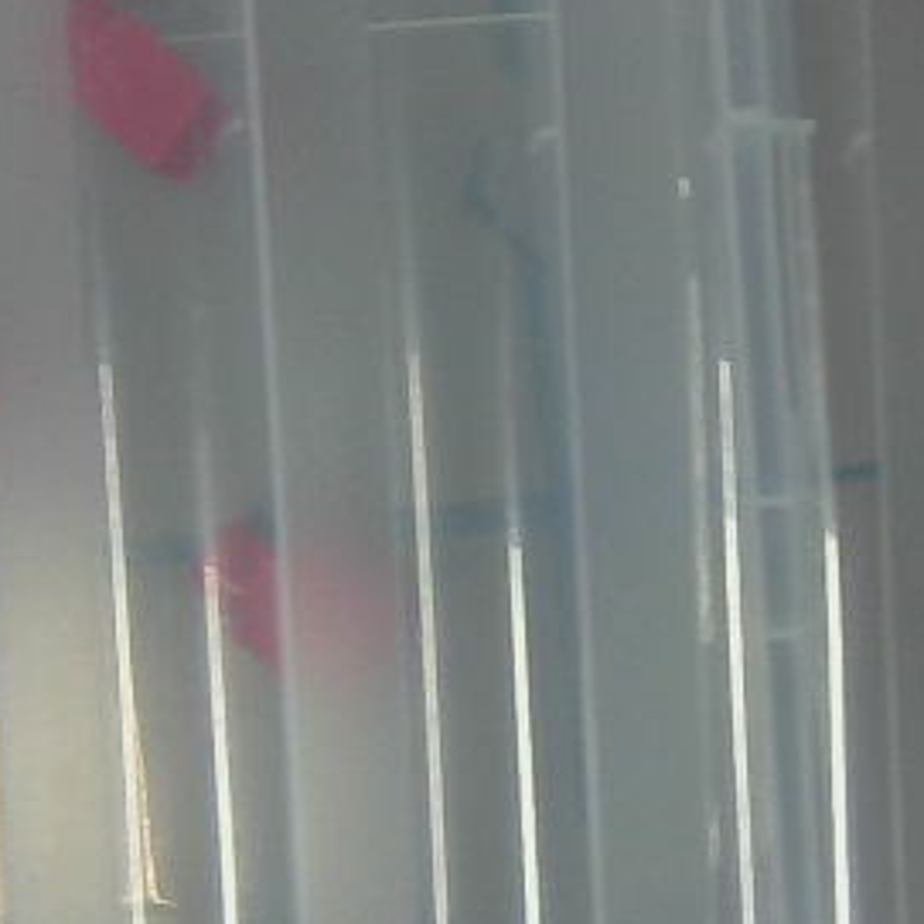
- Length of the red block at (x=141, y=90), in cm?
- close to 3.6 cm
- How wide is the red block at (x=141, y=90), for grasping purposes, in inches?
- Probably around 0.8 in.
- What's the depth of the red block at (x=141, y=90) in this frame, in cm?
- Roughly 31.1 cm.
